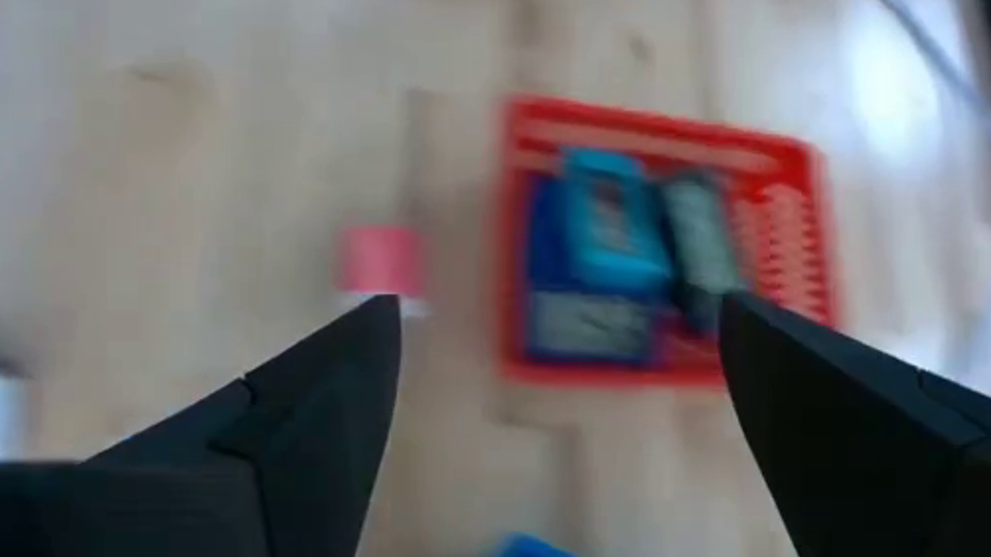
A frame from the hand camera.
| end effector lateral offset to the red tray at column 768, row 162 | Right 0.11 m. |
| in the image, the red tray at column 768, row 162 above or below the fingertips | Above. |
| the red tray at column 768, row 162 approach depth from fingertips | 0.19 m. |
